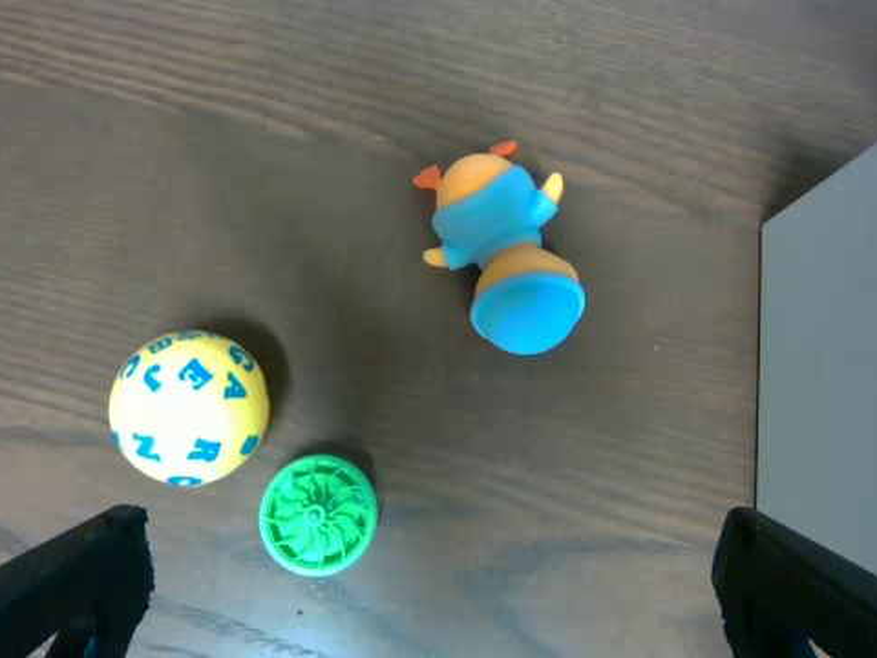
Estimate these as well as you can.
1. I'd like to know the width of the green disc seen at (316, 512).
5.1 cm
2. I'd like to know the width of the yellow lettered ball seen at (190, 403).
6.1 cm
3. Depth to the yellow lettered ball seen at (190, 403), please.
23.3 cm
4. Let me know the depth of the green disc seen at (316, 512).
25.8 cm
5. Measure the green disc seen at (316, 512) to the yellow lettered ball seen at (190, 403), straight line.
7.3 cm
